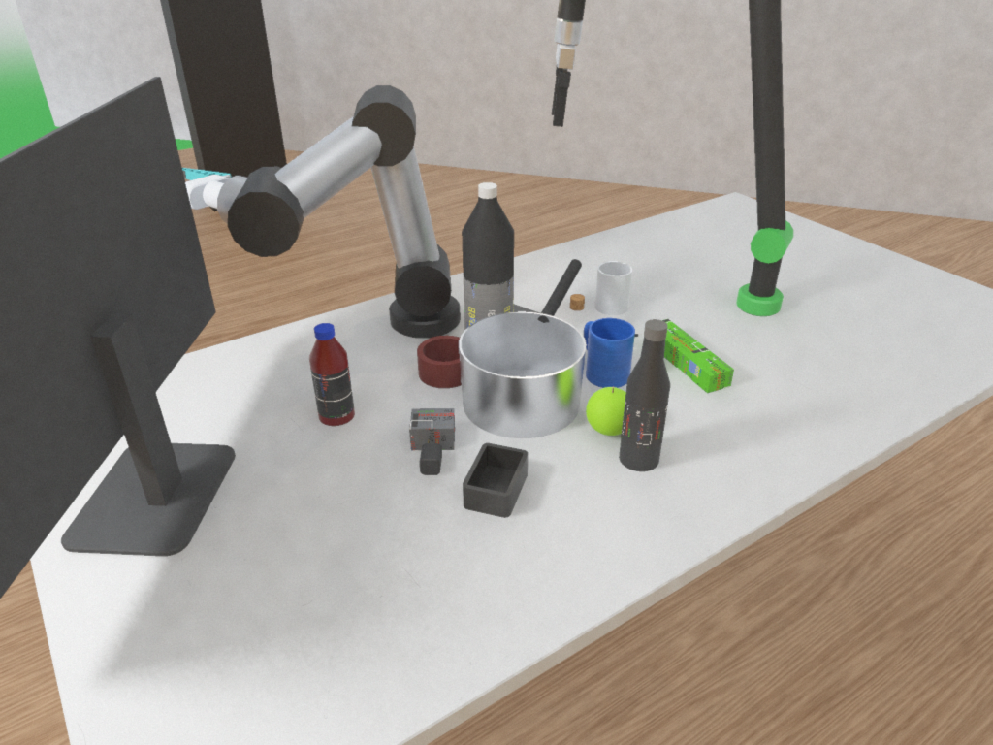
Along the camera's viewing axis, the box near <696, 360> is 130cm out.
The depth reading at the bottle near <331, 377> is 116cm.
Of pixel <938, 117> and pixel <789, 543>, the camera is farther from pixel <938, 117>.
